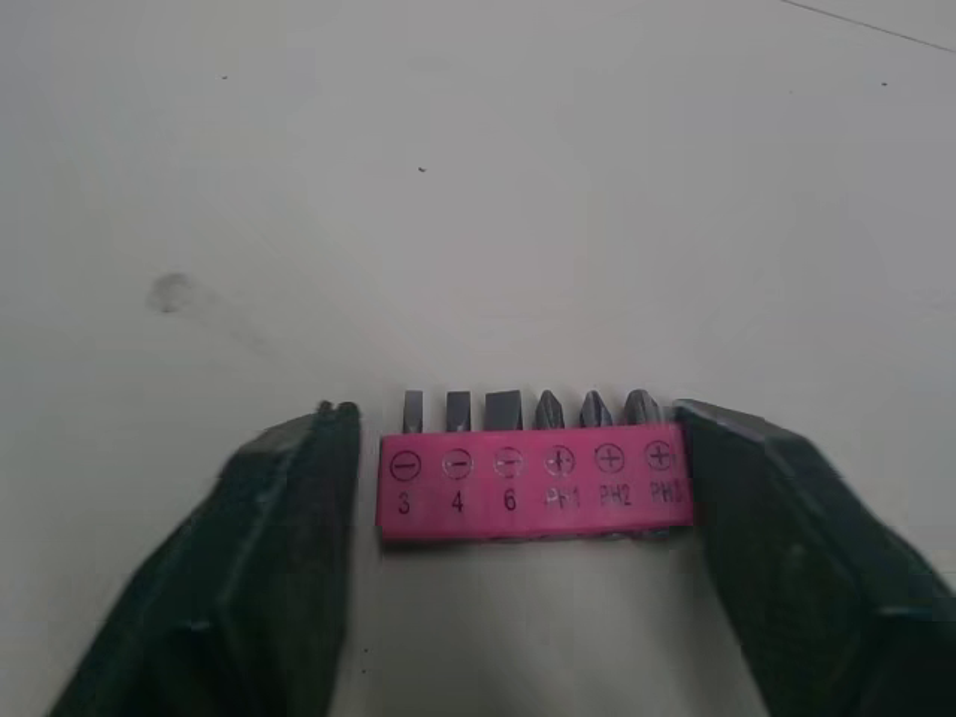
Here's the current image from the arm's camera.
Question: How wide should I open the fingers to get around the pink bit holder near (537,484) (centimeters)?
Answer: 1.6 centimeters.

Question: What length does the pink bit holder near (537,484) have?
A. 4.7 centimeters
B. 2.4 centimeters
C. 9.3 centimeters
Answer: A

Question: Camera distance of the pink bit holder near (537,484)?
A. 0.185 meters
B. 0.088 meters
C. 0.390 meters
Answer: B

